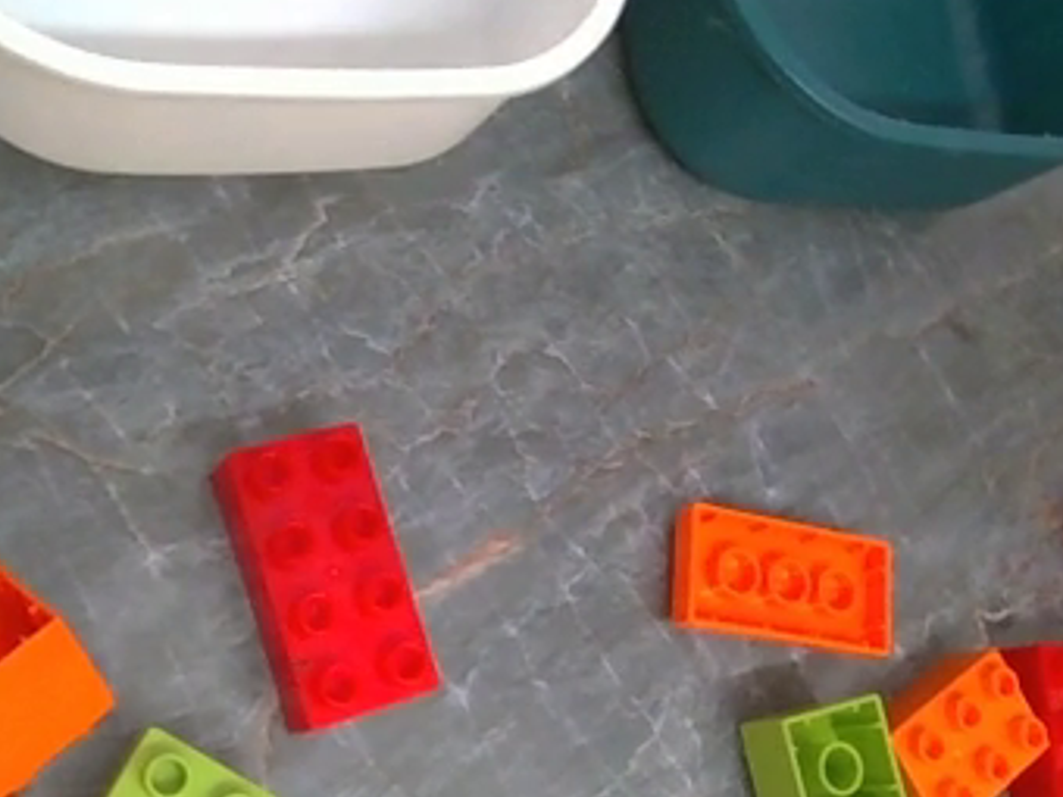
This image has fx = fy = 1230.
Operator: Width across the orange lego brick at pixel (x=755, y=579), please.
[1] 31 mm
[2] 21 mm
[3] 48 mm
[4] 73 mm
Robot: 1
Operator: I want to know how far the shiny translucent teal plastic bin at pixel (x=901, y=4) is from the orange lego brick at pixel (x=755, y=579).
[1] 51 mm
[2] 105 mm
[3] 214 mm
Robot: 3
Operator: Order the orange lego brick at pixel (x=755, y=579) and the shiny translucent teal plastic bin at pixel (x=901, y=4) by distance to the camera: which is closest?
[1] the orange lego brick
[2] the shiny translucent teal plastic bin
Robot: 1
